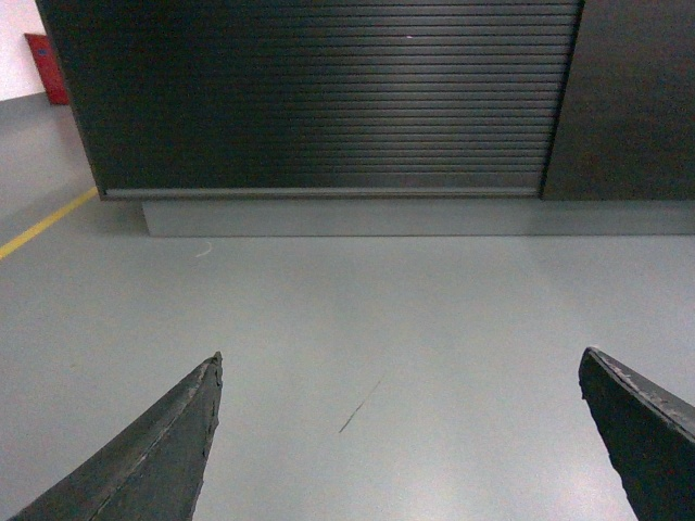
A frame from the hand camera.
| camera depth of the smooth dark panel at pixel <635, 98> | 114 cm |
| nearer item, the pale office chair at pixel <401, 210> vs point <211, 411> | Not in frame |
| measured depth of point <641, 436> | 8 cm |
